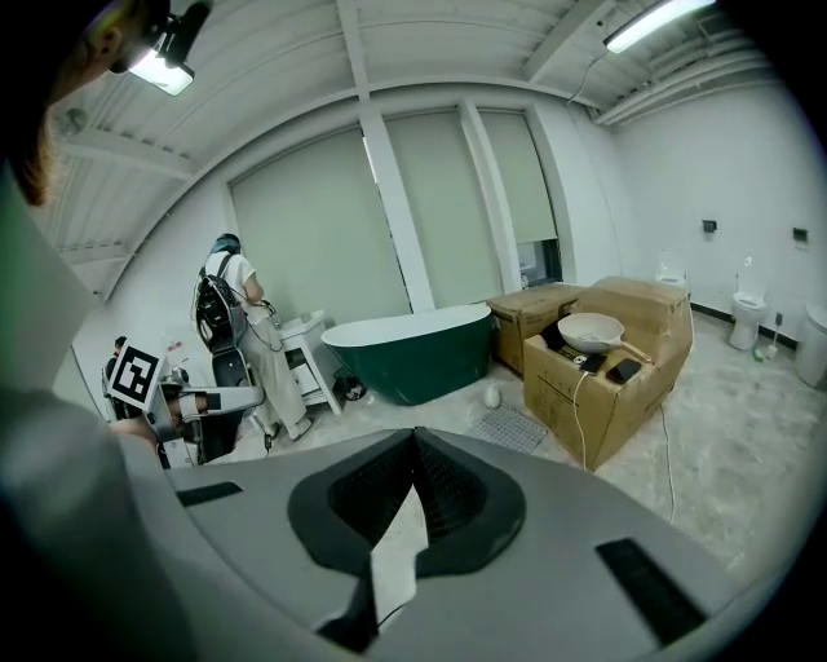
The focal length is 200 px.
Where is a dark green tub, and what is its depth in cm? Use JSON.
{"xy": [418, 357], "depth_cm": 122.1}
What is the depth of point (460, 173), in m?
1.561
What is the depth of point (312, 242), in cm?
165.3
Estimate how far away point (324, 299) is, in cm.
182.1
